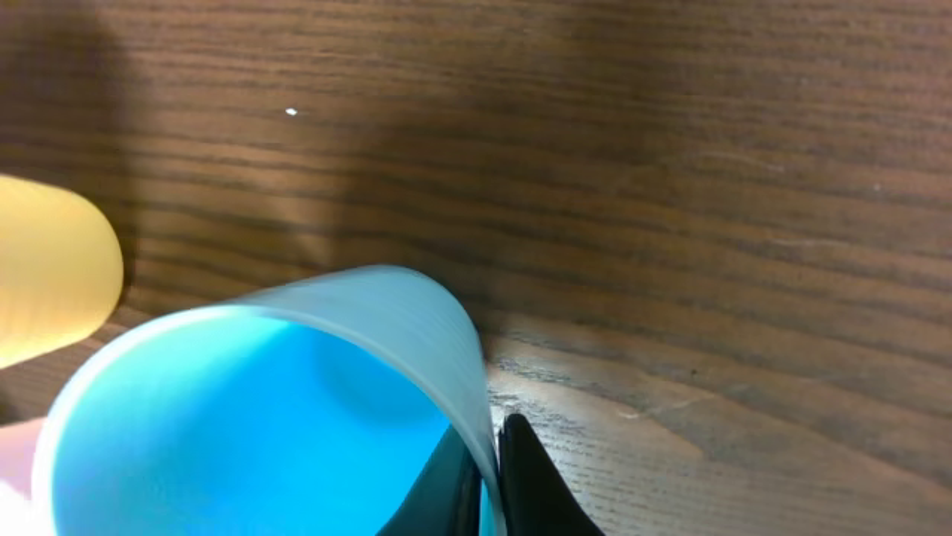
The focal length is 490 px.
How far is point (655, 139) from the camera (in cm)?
14.6
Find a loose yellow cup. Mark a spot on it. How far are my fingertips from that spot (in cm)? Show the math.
Where the fingertips would meet: at (474, 440), depth: about 9.5 cm
Loose yellow cup: at (52, 268), depth: about 14.7 cm
Forward = object depth - fingertip depth = 14.7 - 9.5 = 5.2 cm
Right of the fingertips: about -13.0 cm
Down from the fingertips: about -3.4 cm
Total distance = sqrt(forward^2 + right^2 + down^2) = sqrt(5.2^2 + (-13.0)^2 + (-3.4)^2) = 14.4 cm
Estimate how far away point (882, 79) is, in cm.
13.6
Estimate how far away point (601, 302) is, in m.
0.152
